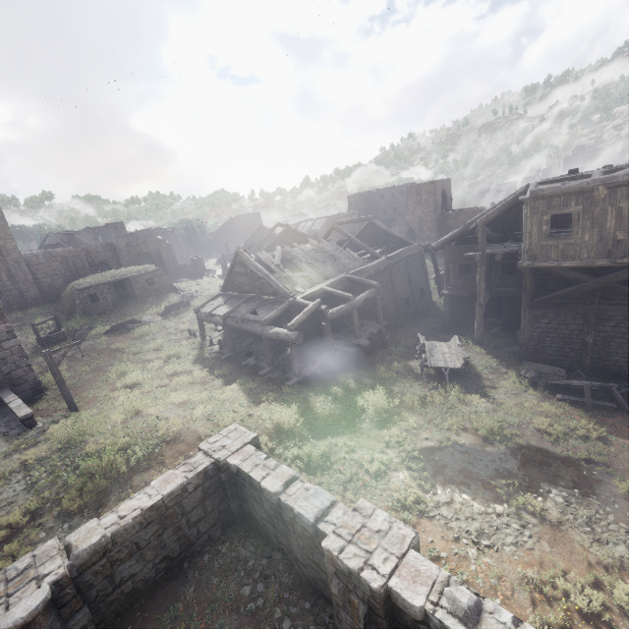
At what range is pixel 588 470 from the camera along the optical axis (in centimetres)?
990

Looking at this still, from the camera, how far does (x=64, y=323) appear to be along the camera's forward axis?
27.2 meters

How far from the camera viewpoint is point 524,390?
1439 centimetres

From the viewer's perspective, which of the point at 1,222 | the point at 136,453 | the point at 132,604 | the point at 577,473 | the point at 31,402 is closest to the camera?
the point at 132,604

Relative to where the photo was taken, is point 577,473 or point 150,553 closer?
point 150,553

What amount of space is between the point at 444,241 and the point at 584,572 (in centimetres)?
1677

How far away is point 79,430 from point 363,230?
25.8m

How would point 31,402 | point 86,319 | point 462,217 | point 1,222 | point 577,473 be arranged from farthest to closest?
1. point 462,217
2. point 1,222
3. point 86,319
4. point 31,402
5. point 577,473

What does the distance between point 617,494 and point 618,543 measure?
1.82 meters

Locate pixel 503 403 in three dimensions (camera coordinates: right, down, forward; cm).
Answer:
(820, 385, 1362)

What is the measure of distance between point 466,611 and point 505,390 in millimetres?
12077

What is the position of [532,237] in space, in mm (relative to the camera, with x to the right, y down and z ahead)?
(9361, -3317, 13523)

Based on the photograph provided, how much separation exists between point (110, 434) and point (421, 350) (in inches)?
592

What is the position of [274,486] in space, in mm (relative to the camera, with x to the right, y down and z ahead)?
(-925, 3988, 7312)

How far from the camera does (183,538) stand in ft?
26.7

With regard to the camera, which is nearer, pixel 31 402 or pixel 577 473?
pixel 577 473

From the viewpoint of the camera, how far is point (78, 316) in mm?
28719

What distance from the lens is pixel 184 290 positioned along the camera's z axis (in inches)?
1384

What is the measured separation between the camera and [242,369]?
63.7 feet

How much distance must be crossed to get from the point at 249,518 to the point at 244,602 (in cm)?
193

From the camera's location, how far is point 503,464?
10.4 meters

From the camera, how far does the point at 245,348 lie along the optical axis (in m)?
19.7

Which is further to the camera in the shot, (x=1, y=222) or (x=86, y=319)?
(x=1, y=222)
